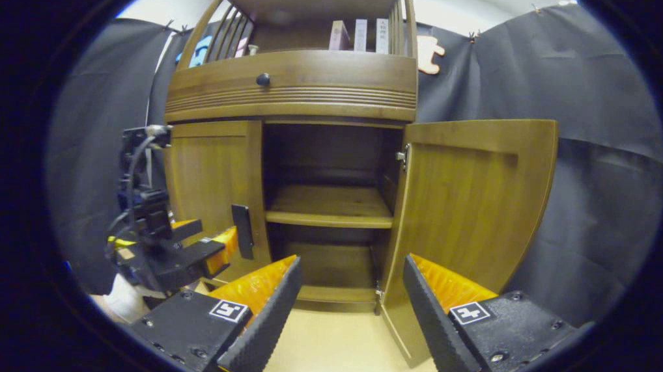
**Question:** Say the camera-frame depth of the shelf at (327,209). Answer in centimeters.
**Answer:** It's roughly 48.5 cm from the lens.

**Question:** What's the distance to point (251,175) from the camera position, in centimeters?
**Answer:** 39.5 cm.

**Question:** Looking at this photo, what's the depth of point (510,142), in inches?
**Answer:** The depth is 5.0 in.

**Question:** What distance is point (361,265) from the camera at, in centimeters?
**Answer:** 66.9 cm from the camera.

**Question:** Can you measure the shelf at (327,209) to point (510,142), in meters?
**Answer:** Close to 0.409 m.

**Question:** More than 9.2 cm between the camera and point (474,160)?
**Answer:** Yes.

